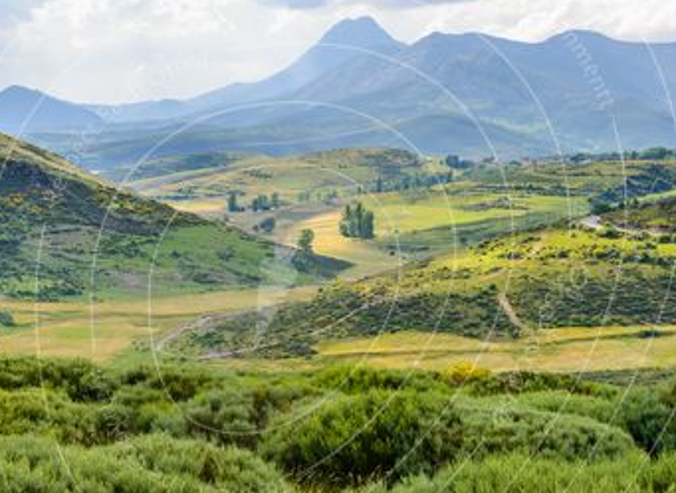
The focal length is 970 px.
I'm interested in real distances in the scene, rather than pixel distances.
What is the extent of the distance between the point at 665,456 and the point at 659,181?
51.6 metres

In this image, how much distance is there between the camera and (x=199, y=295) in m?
36.5

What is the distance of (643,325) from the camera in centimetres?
3764

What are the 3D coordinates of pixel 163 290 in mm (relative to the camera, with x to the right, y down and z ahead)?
(-8691, 2171, 48058)

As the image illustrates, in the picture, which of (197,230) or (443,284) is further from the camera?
(197,230)

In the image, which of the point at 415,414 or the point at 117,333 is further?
the point at 117,333

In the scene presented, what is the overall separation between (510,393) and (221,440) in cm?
756

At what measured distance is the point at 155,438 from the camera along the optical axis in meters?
13.5

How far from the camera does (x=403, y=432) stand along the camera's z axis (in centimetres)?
1557

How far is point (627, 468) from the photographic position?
9058 mm

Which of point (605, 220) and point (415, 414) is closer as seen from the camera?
point (415, 414)

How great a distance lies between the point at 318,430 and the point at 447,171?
49.3 feet

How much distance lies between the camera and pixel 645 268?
44.3m

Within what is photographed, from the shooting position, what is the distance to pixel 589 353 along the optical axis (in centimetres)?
3695

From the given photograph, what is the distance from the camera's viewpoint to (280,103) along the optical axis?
13493mm

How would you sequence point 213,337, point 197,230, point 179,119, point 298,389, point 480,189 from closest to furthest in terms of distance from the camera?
point 179,119 → point 298,389 → point 213,337 → point 480,189 → point 197,230

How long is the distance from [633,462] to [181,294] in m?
35.0

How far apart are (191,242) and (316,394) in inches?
1461

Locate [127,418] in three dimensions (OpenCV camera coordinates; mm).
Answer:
(-4342, 3553, 19668)

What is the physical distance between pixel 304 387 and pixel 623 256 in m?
23.2

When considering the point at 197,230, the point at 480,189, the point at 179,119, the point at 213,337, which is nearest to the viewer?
the point at 179,119

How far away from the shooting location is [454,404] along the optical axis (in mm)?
17134

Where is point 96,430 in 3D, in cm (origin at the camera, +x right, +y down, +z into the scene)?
(-476, 361, 1866)
